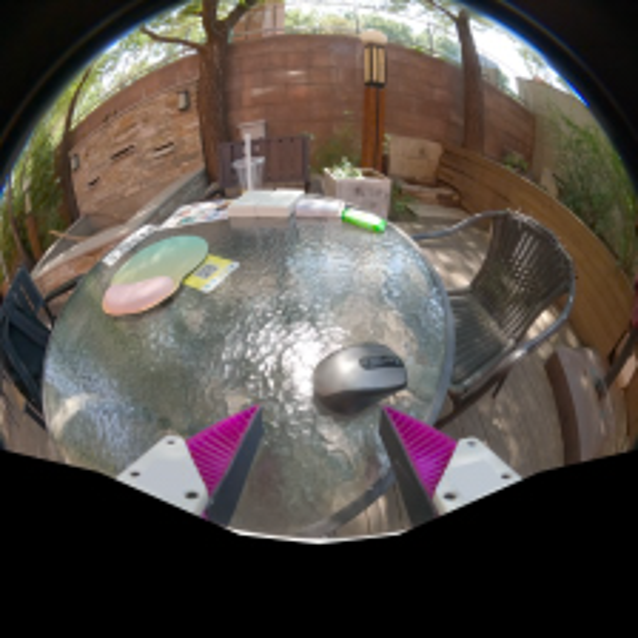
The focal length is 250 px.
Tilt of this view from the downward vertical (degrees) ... 44
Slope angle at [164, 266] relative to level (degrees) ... 1
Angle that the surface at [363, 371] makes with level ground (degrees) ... 10
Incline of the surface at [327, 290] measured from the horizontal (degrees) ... 0
